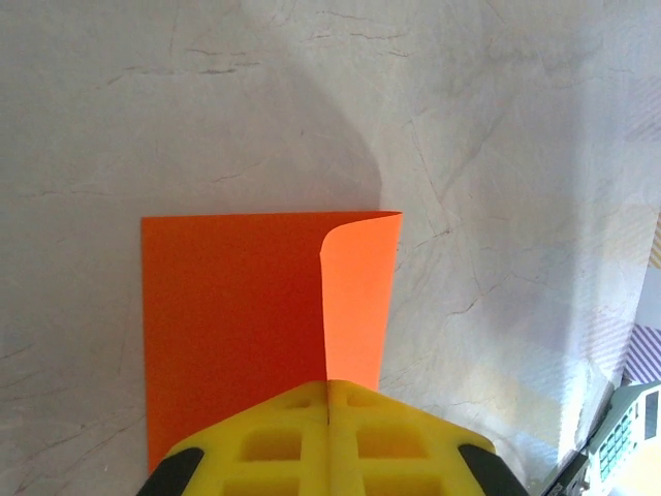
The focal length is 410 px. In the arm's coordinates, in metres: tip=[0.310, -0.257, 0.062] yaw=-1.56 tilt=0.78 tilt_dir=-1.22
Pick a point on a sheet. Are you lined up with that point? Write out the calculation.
Sheet: at (232, 319)
Where the gripper would land if lowered straight down: (244, 352)
Error right in the picture ≈ -0.003 m
Error up in the picture ≈ 0.010 m
Picture right, in the arm's axes = (cos(yaw), sin(yaw)) = (cos(-1.56), sin(-1.56)) = (0.011, -1.000)
Picture up, in the arm's axes = (-sin(yaw), cos(yaw)) = (1.000, 0.011)
Move = error right * picture right + error up * picture up = -0.003 * (0.011, -1.000) + 0.010 * (1.000, 0.011) = (0.010, 0.003) m
Goal = tip + move = (0.310, -0.257) + (0.010, 0.003) = (0.320, -0.254) m
Distance to move = sqrt(0.010^2 + 0.003^2) = 0.010 m
Lined up (within 0.02 m)? 0.010 < 0.02, so yes
